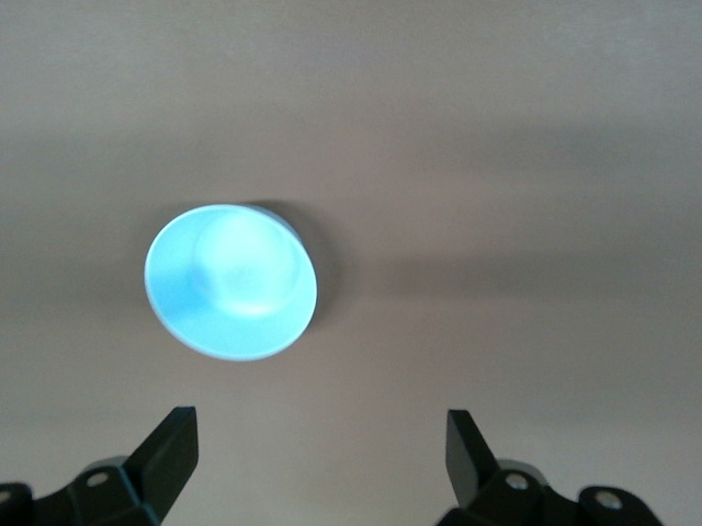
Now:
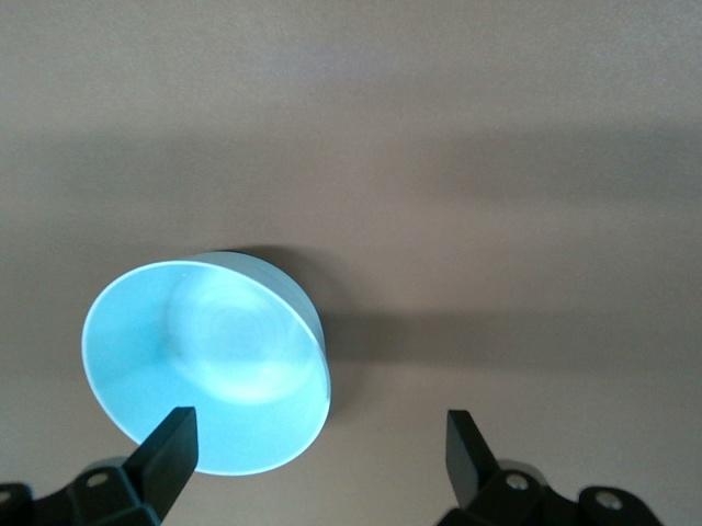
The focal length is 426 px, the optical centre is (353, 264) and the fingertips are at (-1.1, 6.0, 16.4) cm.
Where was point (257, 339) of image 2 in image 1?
[261, 267]
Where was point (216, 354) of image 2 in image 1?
[231, 281]
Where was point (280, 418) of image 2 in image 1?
[278, 323]
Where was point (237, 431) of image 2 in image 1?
[246, 334]
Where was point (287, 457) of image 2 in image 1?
[284, 342]
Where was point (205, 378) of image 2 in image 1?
[223, 298]
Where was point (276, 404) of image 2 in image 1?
[275, 314]
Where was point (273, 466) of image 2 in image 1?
[272, 352]
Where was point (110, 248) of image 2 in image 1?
[150, 205]
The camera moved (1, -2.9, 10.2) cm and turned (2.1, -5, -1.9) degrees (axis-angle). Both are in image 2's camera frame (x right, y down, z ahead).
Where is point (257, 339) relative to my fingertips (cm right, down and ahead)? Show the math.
Same point in image 1: (261, 267)
Lens distortion: small
Corrected for the turn = (261, 267) rotated by (-2.1, 5, 1.9) degrees = (299, 280)
Shift in y = 280 − 339 = -59 px
Pixels from centre = 280 − 264 = 16 px
Depth = (focal length × move down − pixels from centre × move ahead) / shift = (426 × (-2.9) − 16 × 10.2) / (-59) = (-1235.4 − 163.2) / (-59) = -1398.6 / (-59) = 23.7 cm
Right of the camera = (x − centre x) × depth / focal length = (257 − 353) × 23.7 / 426 = -5.3 cm
Down from the camera = (y − centre y) × depth / focal length = (339 − 264) × 23.7 / 426 = 4.2 cm
From the fingertips = (right, down, depth) − fingertips = (-5.3, 4.2, 23.7) − (-1.1, 6.0, 16.4) = (-4.2, -1.8, 7.3) cm
Between the fingers? no
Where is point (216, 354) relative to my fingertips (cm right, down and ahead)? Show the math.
Same point in image 1: (231, 281)
Lens distortion: small
Corrected for the turn = (231, 281) rotated by (-2.1, 5, 1.9) degrees = (269, 293)
Shift in y = 293 − 354 = -61 px
Pixels from centre = 293 − 264 = 29 px
Depth = (focal length × move down − pixels from centre × move ahead) / shift = (426 × (-2.9) − 29 × 10.2) / (-61) = (-1235.4 − 295.8) / (-61) = -1531.2 / (-61) = 25.1 cm
Right of the camera = (x − centre x) × depth / focal length = (216 − 353) × 25.1 / 426 = -8.1 cm
Down from the camera = (y − centre y) × depth / focal length = (354 − 264) × 25.1 / 426 = 5.3 cm
From the fingertips = (right, down, depth) − fingertips = (-8.1, 5.3, 25.1) − (-1.1, 6.0, 16.4) = (-7.0, -0.7, 8.7) cm
Between the fingers? no
